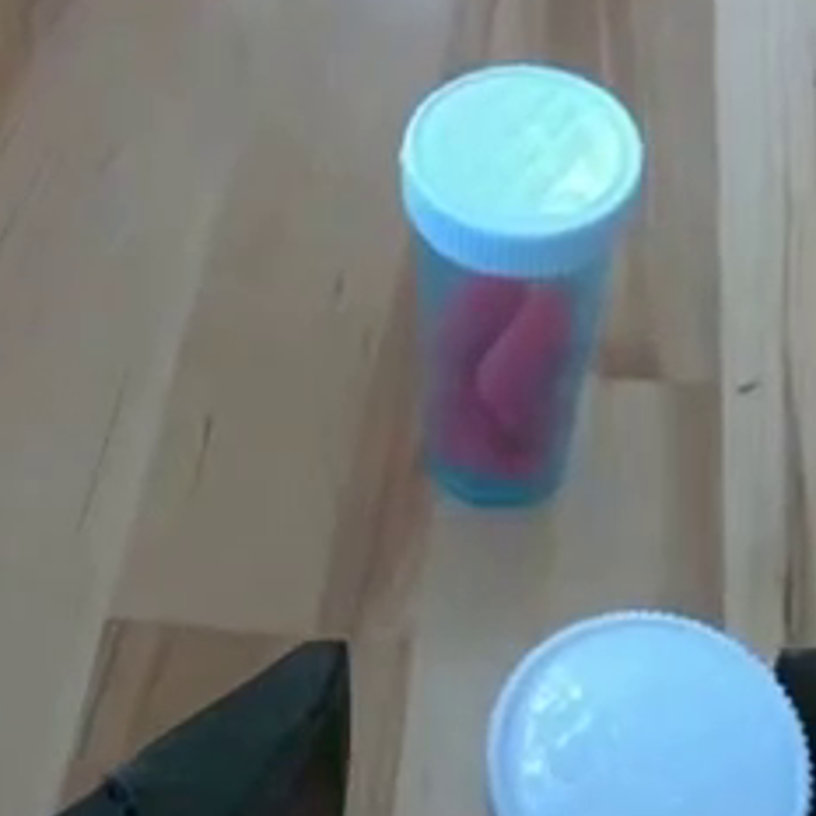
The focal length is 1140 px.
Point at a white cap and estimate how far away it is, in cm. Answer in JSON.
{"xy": [523, 145], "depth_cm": 12.4}
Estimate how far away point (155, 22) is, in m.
0.222
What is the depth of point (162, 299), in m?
0.188
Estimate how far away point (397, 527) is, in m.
0.169
